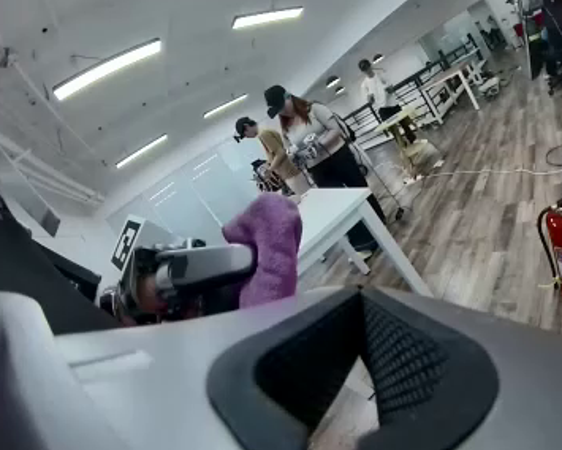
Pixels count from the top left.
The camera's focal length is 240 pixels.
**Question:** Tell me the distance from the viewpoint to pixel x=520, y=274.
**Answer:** approximately 0.75m

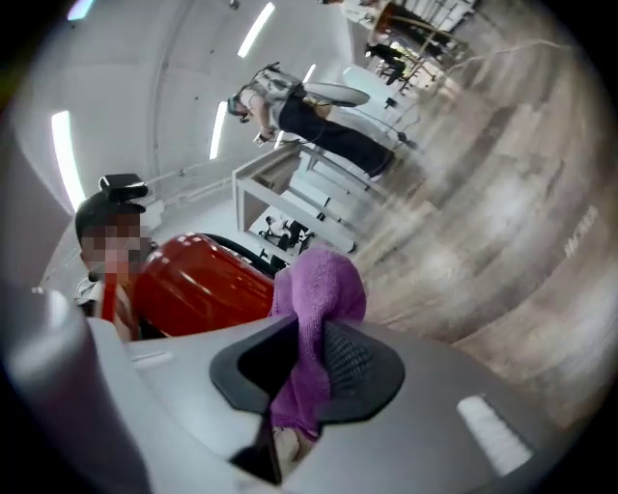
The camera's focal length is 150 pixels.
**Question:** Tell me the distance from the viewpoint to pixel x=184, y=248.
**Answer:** approximately 0.13m

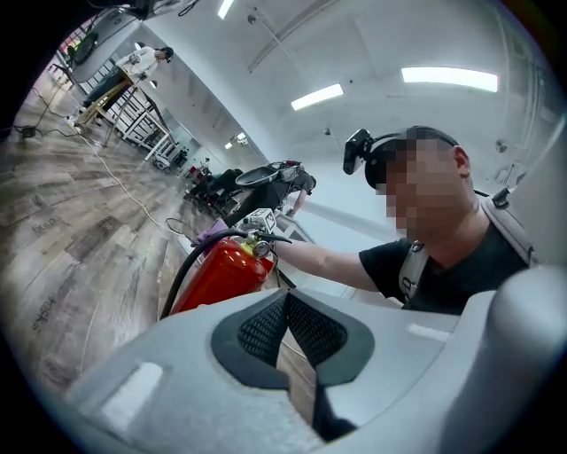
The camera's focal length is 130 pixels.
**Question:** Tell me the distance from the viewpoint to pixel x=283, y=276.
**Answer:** approximately 2.16m

